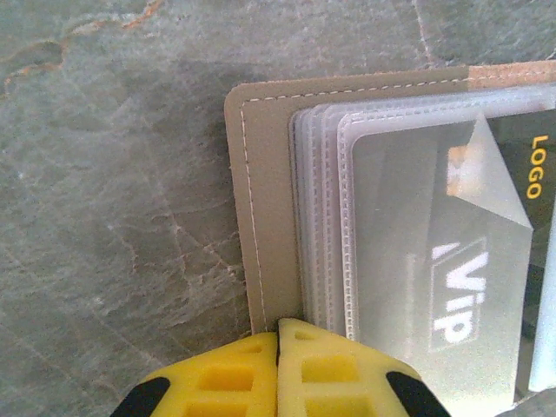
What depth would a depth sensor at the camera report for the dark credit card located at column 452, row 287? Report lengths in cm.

8.7cm

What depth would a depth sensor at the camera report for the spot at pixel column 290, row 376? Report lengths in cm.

6.3cm

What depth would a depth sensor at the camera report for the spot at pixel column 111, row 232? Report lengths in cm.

7.9cm

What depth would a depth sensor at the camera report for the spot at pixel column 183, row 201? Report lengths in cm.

8.1cm

